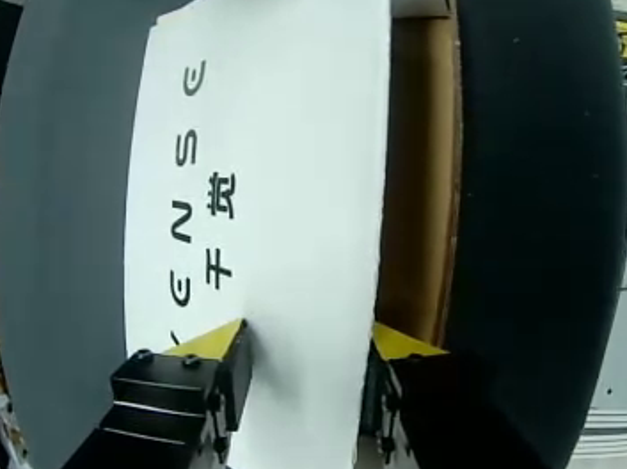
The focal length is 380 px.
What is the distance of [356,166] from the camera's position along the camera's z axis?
98 millimetres

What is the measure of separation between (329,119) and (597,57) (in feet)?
0.395

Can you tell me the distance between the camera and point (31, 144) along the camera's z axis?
33.5 centimetres

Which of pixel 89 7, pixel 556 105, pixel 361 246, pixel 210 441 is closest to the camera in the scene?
pixel 210 441

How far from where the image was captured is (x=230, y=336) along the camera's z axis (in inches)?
4.46

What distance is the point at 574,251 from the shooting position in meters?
0.122

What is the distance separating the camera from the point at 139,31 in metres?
0.233

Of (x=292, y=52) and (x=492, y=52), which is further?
(x=492, y=52)

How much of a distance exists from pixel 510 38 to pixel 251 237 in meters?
0.132

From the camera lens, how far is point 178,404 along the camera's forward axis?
77mm

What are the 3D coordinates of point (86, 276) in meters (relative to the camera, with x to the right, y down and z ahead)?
(-0.190, 0.040, 0.274)

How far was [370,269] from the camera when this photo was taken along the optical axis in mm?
97

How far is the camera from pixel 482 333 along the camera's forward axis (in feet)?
0.462

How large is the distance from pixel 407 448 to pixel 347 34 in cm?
10.7

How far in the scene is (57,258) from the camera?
0.301m

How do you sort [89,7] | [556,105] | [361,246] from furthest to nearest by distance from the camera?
1. [89,7]
2. [556,105]
3. [361,246]

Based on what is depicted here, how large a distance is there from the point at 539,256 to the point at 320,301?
90mm

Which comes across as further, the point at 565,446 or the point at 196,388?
the point at 565,446

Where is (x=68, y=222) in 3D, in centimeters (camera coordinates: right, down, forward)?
(-22.0, -0.5, 28.6)

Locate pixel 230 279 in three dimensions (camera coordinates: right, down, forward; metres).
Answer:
(-0.029, 0.016, 0.130)

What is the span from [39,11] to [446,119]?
0.556 m
